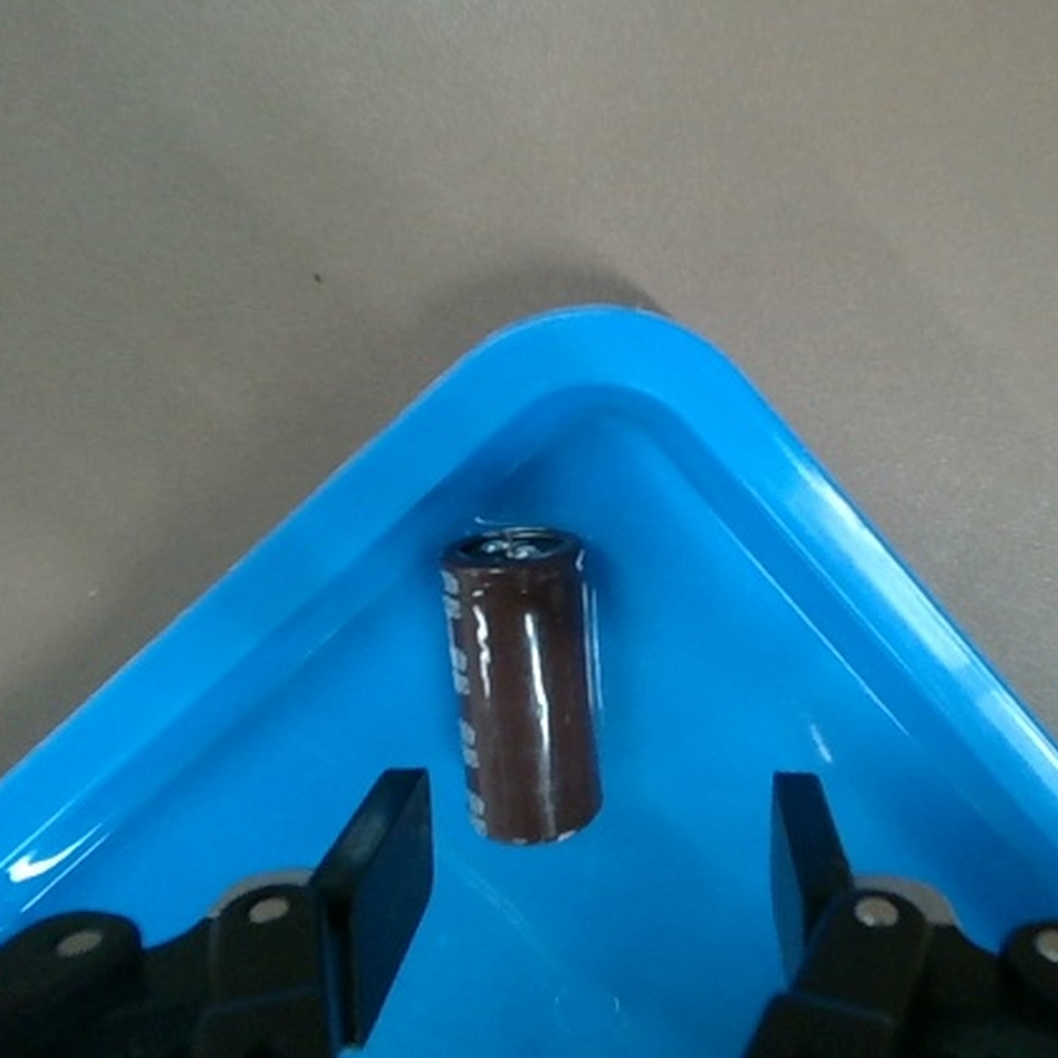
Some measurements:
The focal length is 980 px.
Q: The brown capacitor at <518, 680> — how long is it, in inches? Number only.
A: 2.6
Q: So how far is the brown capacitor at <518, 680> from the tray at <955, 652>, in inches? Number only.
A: 3.4
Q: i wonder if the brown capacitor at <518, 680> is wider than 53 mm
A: no
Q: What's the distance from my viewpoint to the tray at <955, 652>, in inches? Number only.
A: 7.6
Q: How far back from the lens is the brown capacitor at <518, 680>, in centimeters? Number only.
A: 19.8
